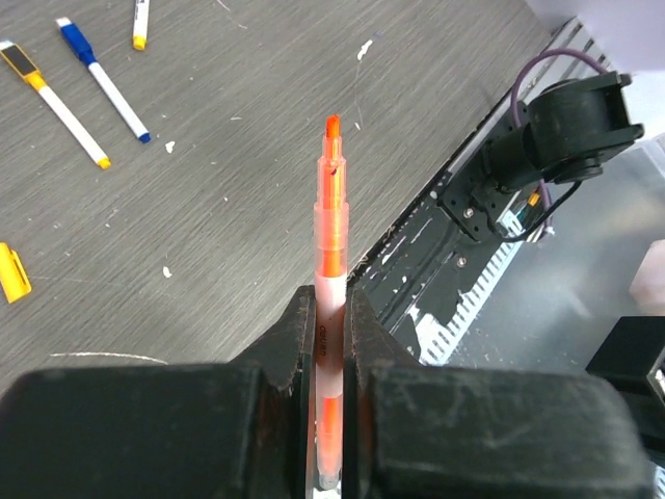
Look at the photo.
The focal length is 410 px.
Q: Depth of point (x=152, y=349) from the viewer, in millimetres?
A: Approximately 314 millimetres.
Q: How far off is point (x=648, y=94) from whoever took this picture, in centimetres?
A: 34.1 centimetres, roughly.
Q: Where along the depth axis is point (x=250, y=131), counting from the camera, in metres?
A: Looks like 0.373 metres.
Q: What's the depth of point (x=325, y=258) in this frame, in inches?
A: Estimated at 4.6 inches.
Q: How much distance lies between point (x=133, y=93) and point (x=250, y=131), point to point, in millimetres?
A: They're about 101 millimetres apart.
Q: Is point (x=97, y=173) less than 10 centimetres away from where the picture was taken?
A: no
